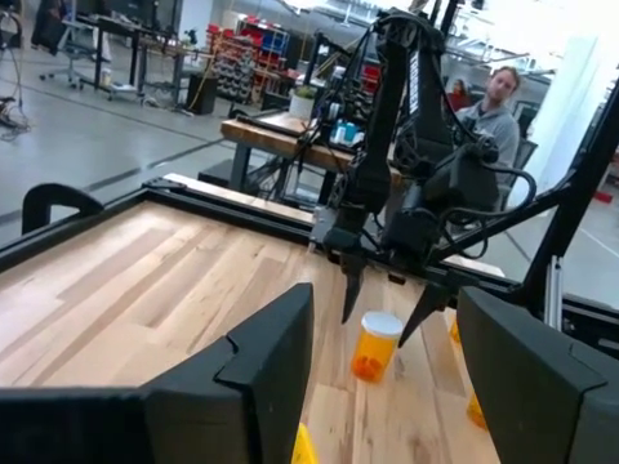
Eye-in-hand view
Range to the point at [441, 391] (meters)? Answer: Approximately 0.474 meters.
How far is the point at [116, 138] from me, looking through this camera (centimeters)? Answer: Around 415.4 centimeters.
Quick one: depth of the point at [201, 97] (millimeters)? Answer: It's about 5109 millimeters away.
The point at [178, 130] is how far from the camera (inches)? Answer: Approximately 182.3 inches.
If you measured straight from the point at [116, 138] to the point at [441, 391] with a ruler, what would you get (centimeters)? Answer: Roughly 430.5 centimeters in a straight line.
